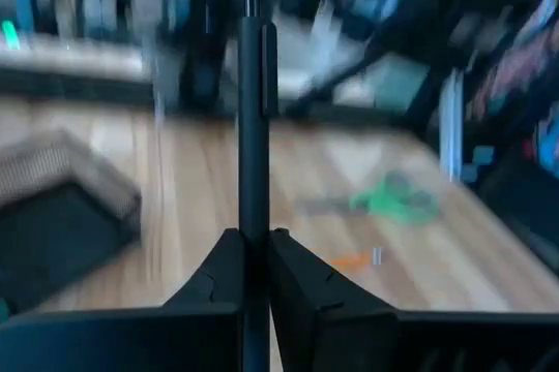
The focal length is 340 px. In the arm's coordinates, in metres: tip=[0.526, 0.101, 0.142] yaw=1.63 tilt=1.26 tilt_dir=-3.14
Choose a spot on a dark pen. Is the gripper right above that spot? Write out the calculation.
Dark pen: pixel (253, 135)
Spot straight below the gripper: (265, 247)
Error right in the picture ≈ -0.011 m
Error up in the picture ≈ 0.012 m
Picture right, in the arm's axes = (cos(yaw), sin(yaw)) = (cos(1.63), sin(1.63)) = (-0.059, 0.998)
Picture up, in the arm's axes = (-sin(yaw), cos(yaw)) = (-0.998, -0.059)
Move = error right · picture right + error up · picture up = -0.011 · (-0.059, 0.998) + 0.012 · (-0.998, -0.059) = (-0.011, -0.012) m
New position = tip + move = (0.526, 0.101) + (-0.011, -0.012) = (0.515, 0.089) m
Length of the move = √((-0.011)² + (-0.012)²) = 0.016 m
Lined up (within 0.02 m)? 0.016 < 0.02, so yes
